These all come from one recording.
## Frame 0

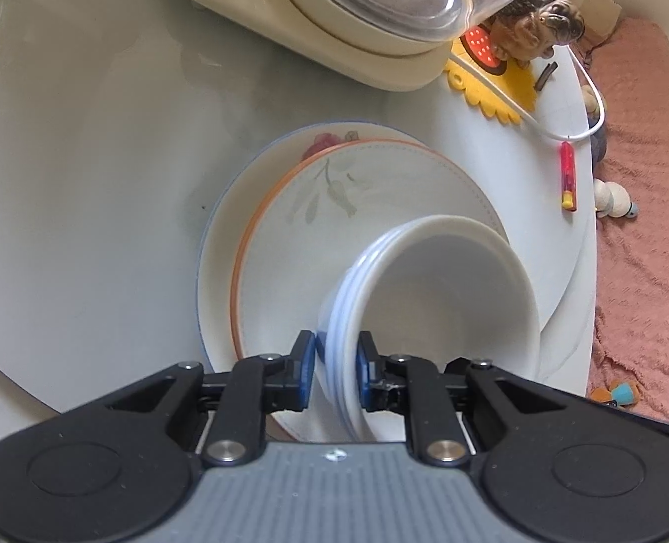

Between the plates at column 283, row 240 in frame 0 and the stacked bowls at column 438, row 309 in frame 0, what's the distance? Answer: approx 93mm
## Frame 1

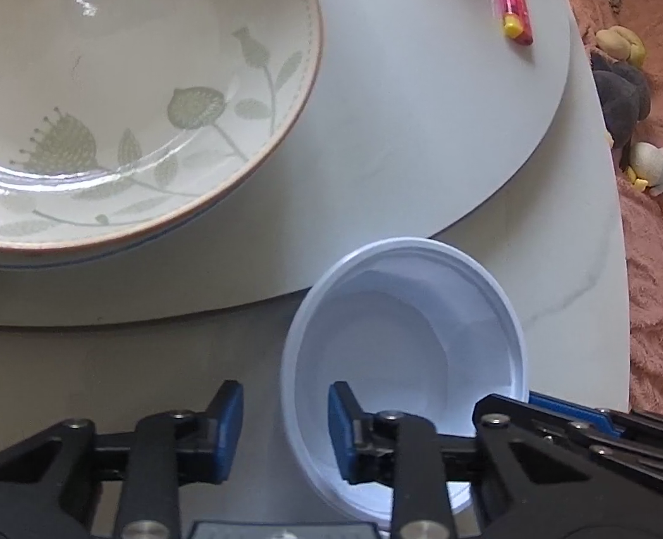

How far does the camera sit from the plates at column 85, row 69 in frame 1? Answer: About 156mm from the camera.
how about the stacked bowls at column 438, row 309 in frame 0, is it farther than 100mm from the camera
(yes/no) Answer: Yes.
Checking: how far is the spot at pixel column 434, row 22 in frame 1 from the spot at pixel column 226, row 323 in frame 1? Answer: I'd say 221mm.
